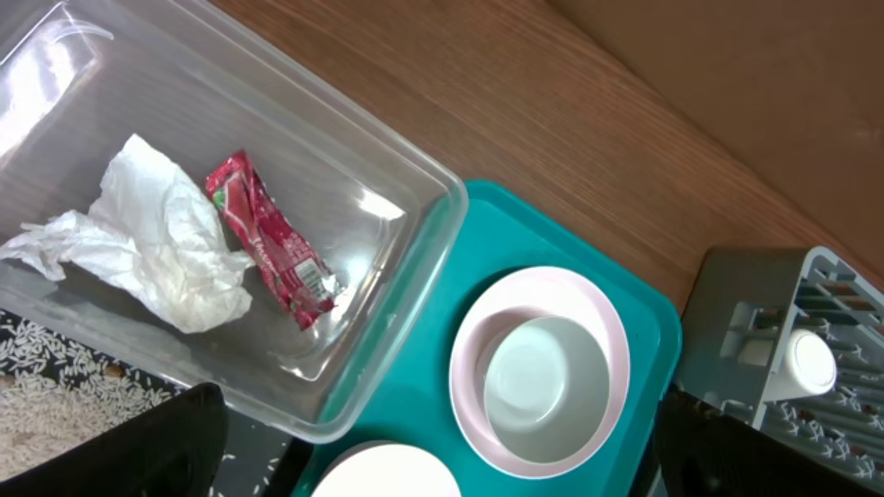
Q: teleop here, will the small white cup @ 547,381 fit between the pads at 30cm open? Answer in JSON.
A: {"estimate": true}
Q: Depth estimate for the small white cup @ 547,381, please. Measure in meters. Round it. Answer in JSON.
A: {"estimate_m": 0.42}
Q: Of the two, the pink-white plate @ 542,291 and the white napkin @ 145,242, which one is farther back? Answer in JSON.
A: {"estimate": "pink-white plate"}
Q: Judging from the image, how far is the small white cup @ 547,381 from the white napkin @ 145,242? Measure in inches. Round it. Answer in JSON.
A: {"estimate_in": 14}
